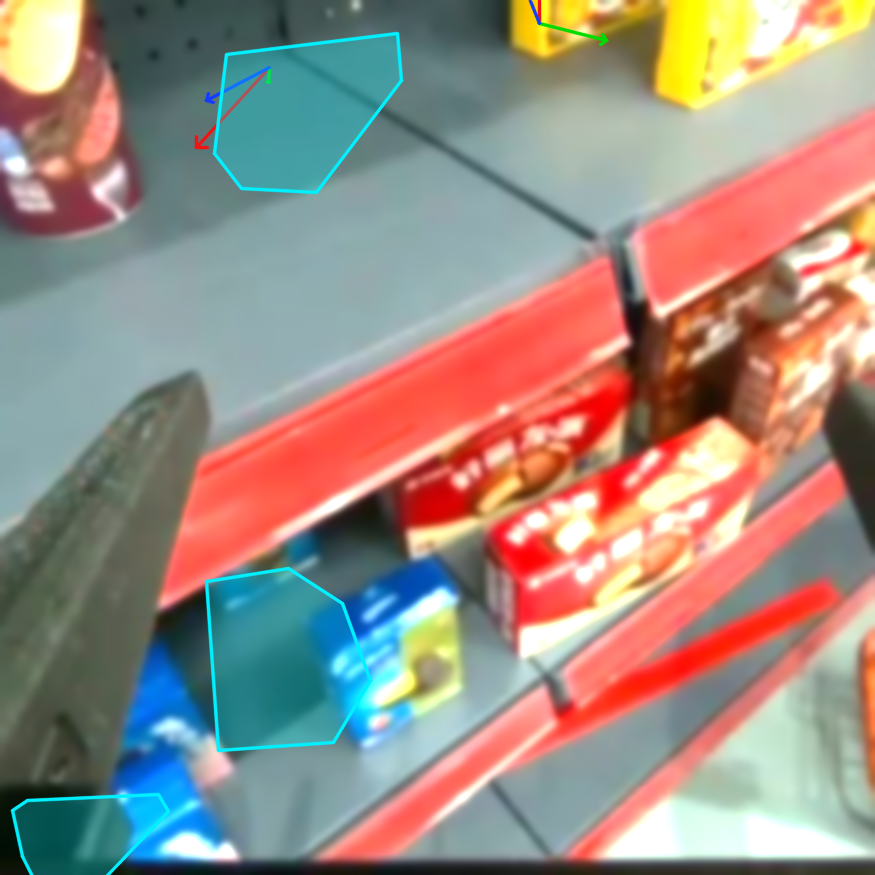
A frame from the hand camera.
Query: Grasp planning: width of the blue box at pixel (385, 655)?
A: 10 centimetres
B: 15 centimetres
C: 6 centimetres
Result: A
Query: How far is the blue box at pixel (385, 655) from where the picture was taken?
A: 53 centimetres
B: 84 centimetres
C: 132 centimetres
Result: A
